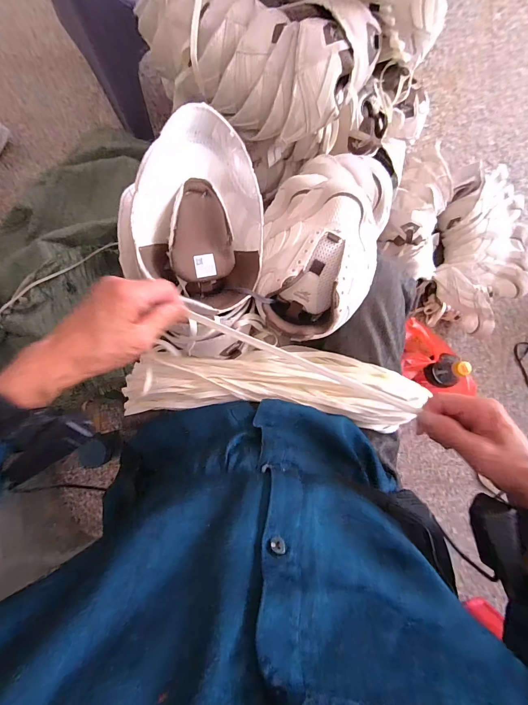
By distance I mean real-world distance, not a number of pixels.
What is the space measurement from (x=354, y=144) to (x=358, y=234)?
24.6cm

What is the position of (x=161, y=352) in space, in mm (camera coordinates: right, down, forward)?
(-142, 0, 448)

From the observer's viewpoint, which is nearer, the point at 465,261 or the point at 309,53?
the point at 309,53

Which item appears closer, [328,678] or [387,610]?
[328,678]

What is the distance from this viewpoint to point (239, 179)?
0.37 meters

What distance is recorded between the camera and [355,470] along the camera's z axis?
1.256 ft

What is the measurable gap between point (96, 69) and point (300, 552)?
1.05 metres

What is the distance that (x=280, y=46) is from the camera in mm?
430

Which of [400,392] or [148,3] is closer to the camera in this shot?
[400,392]

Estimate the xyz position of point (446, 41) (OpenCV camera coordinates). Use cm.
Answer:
(55.0, -93.5, 97.4)

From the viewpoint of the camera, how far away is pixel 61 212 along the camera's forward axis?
728 mm

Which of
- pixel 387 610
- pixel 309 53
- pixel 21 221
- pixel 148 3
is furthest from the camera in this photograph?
pixel 21 221

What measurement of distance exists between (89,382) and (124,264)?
0.47 meters

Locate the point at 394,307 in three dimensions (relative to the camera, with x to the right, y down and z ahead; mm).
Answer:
(181, -62, 446)

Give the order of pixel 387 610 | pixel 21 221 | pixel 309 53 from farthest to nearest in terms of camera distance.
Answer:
pixel 21 221 → pixel 309 53 → pixel 387 610

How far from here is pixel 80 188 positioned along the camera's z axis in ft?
2.36

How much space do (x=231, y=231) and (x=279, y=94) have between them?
22.1 centimetres

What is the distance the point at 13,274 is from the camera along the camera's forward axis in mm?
655

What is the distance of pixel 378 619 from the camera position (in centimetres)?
21.2

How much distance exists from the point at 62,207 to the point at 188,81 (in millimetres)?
416

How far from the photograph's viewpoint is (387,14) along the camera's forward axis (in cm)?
43.7

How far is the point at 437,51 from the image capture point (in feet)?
3.12

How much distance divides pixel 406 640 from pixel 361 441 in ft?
0.73
